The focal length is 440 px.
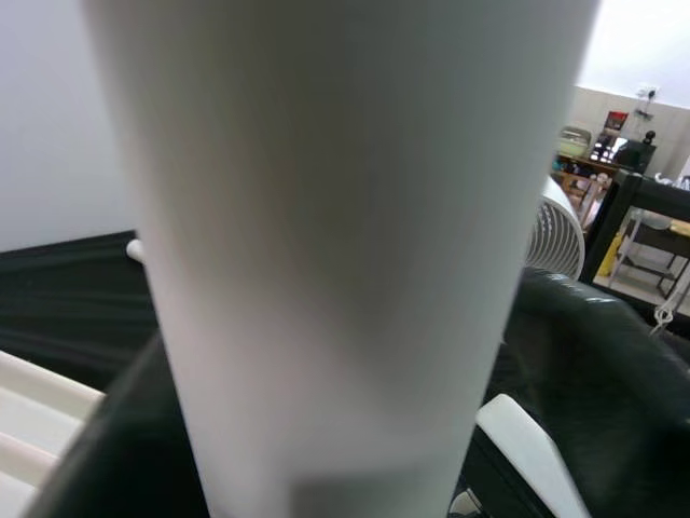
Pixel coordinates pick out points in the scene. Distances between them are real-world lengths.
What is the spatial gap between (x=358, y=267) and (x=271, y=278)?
0.01 m

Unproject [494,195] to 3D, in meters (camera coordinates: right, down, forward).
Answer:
(0.017, -0.007, 0.050)

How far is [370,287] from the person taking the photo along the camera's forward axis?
5.2 centimetres

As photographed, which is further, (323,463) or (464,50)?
(323,463)

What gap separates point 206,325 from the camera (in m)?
0.06

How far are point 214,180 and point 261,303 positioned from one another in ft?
0.05

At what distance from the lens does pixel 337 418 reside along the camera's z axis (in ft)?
0.20

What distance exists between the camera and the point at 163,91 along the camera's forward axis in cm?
4.5

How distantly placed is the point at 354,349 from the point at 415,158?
25 mm

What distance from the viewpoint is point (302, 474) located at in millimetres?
64

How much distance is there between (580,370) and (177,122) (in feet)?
0.22

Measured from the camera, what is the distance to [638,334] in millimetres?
63

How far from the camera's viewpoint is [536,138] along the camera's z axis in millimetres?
49

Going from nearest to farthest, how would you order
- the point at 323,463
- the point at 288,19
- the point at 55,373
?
the point at 288,19, the point at 323,463, the point at 55,373

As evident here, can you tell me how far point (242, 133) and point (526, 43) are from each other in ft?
0.10

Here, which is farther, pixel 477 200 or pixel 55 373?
pixel 55 373

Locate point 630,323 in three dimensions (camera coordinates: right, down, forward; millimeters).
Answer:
(42, 10, 65)

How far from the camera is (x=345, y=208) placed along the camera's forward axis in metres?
0.05

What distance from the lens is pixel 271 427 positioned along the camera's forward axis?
0.06 m

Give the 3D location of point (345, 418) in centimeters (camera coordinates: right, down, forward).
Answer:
(0.0, 2.2, 6.0)

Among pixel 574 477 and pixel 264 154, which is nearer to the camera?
pixel 264 154

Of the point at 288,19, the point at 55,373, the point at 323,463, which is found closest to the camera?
the point at 288,19

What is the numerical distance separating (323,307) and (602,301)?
46mm
